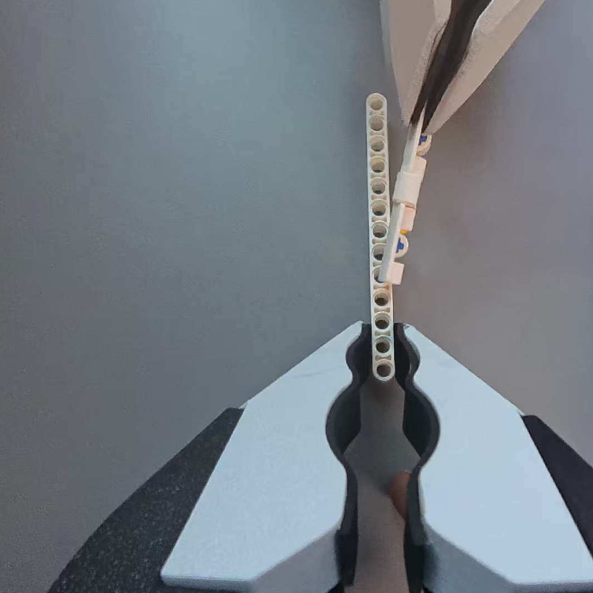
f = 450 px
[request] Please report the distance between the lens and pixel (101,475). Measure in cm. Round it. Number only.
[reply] 15
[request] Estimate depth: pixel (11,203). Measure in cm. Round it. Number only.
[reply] 18
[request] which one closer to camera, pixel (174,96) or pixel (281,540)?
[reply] pixel (281,540)
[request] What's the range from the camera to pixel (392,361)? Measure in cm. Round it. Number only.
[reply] 13
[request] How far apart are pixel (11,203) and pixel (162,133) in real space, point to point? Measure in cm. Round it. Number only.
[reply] 6
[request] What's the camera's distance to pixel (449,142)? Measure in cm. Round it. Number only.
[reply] 17
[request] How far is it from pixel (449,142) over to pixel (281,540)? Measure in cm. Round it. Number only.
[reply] 16
